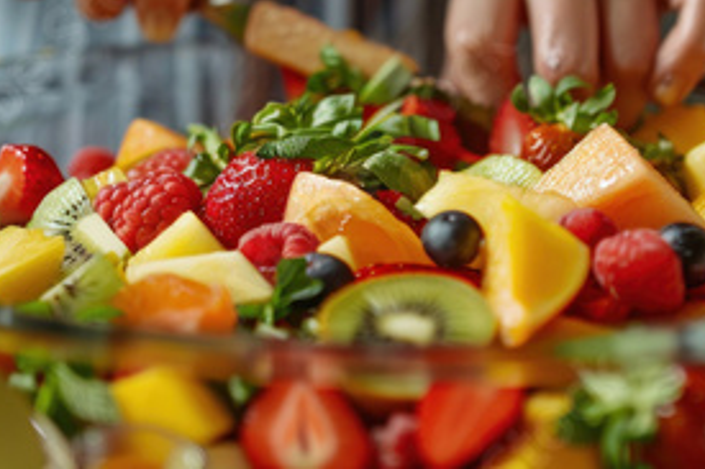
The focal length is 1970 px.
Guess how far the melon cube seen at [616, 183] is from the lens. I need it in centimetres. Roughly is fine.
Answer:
Approximately 56 cm.
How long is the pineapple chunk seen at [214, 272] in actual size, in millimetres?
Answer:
It measures roughly 36 mm.
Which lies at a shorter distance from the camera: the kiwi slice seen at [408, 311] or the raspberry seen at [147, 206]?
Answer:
The nearer one is the kiwi slice.
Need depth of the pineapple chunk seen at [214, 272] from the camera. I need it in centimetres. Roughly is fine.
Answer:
51 cm or so.
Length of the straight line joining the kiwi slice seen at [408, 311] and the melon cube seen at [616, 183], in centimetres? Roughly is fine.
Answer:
About 11 cm apart.
